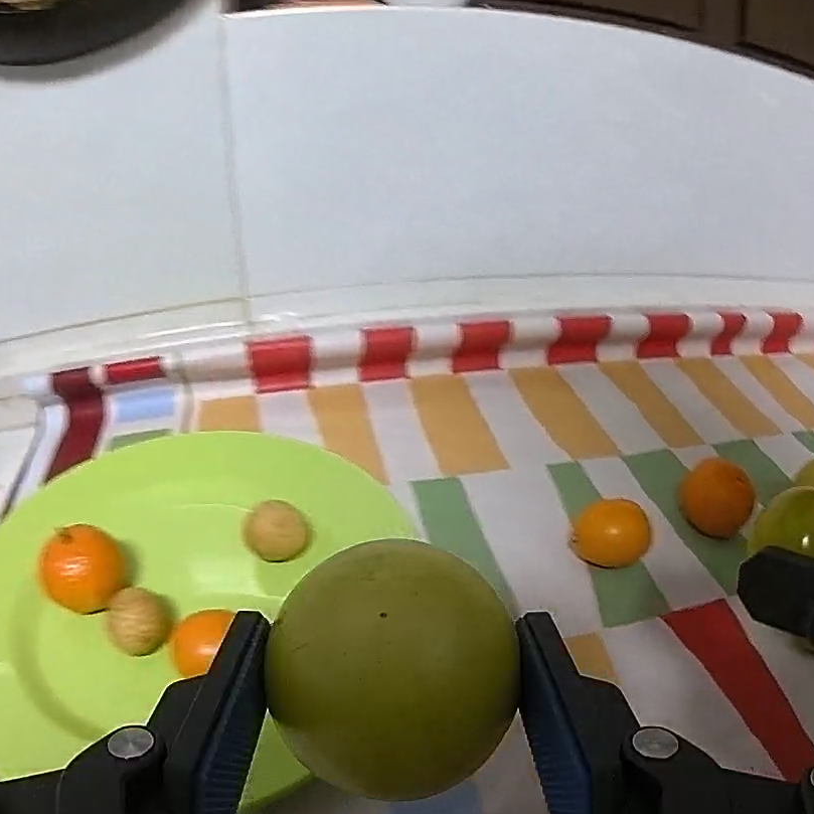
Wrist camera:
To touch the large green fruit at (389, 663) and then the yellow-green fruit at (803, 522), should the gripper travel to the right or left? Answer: right
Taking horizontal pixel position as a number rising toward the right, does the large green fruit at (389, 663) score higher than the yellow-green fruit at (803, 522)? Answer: no
